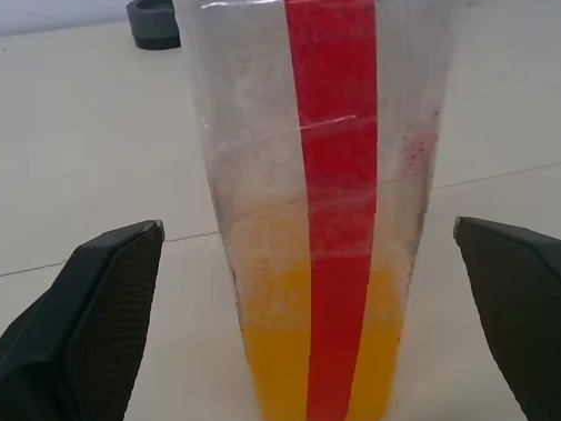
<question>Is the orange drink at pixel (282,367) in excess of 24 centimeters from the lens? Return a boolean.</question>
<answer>false</answer>
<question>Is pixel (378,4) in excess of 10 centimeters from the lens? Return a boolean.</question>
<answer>false</answer>
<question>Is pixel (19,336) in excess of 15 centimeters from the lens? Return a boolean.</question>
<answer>false</answer>
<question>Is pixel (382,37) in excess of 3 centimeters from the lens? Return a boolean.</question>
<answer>true</answer>
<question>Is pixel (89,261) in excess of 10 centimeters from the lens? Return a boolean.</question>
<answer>false</answer>
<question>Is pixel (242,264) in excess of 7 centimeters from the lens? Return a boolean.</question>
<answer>true</answer>
